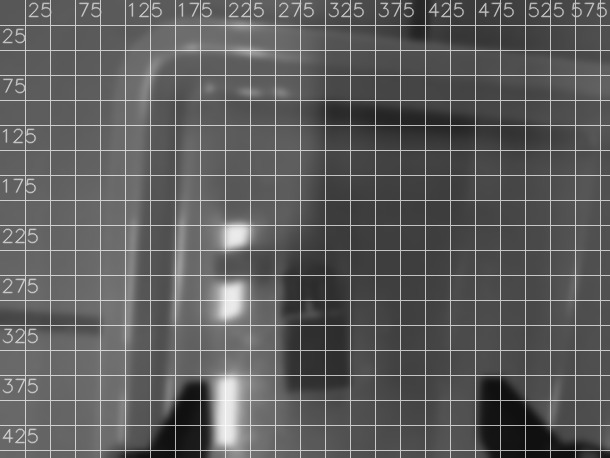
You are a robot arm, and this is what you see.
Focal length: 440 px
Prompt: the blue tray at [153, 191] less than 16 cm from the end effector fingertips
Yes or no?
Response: yes

